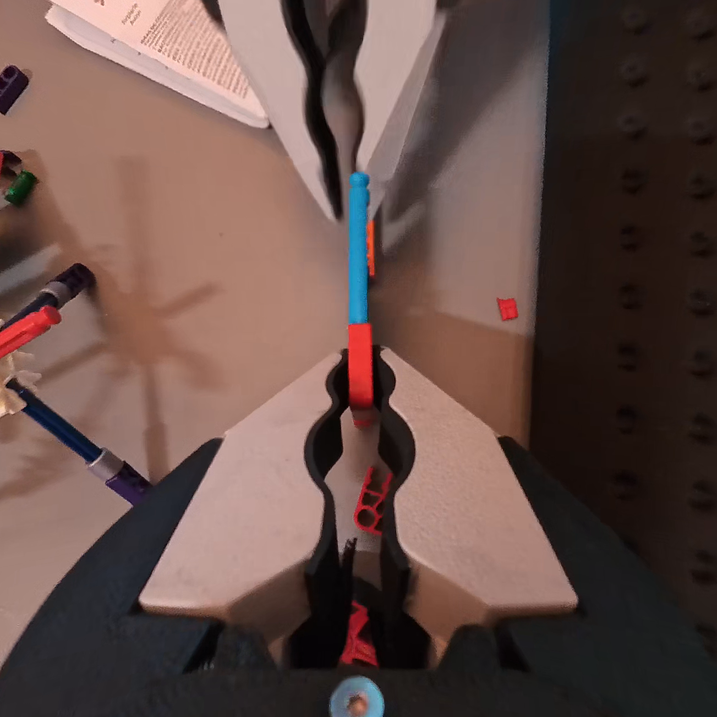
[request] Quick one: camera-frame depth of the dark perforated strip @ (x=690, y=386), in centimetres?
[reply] It's 14.6 centimetres away.
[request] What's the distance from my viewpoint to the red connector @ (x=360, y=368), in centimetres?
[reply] It's roughly 12.1 centimetres from the lens.
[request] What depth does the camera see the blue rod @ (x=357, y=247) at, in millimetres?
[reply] That's 131 millimetres.
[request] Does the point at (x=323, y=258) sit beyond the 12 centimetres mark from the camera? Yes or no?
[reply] Yes
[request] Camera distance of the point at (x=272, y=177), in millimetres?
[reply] Close to 212 millimetres.
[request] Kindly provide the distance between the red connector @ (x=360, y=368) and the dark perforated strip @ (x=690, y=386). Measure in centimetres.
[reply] Around 11.3 centimetres, point to point.
